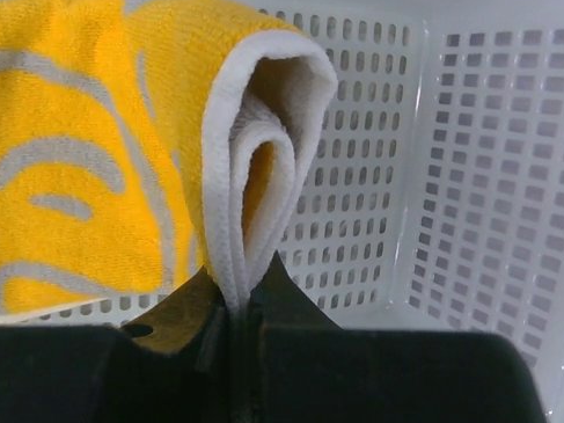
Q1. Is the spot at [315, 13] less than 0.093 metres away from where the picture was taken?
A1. no

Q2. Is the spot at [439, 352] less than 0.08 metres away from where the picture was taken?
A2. yes

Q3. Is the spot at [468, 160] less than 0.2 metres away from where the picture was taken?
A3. no

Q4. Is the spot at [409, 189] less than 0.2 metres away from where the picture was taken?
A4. no

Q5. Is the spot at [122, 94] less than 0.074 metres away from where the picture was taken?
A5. no

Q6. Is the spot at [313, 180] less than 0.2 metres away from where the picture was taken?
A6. no

